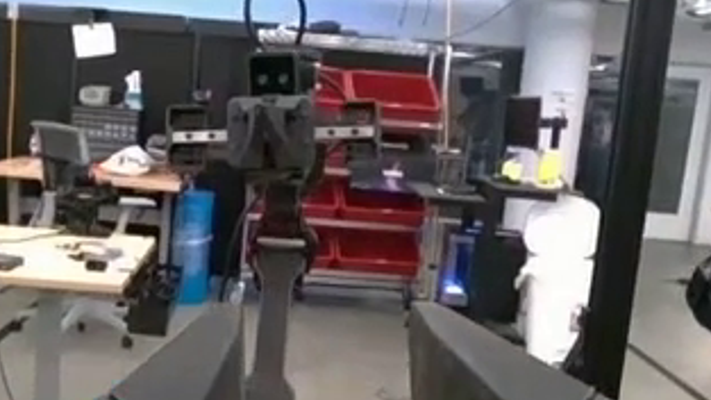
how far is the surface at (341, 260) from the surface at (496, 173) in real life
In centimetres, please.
119.3 centimetres
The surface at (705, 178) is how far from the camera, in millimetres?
5815 millimetres
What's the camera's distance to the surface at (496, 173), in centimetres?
468.6 centimetres
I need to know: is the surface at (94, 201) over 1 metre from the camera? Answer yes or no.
yes
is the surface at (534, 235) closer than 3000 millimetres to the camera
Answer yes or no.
no
